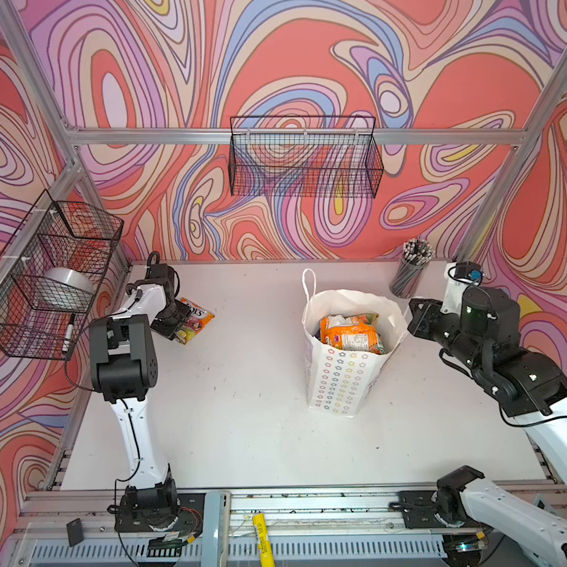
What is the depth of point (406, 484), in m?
0.819
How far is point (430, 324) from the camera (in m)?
0.602
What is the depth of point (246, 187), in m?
1.065
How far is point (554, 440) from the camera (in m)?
0.423
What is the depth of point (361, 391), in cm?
79.4
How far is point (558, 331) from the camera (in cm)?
83.5
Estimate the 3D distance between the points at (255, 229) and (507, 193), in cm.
77.2
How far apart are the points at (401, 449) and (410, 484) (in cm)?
7.3
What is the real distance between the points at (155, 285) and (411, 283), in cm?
76.5
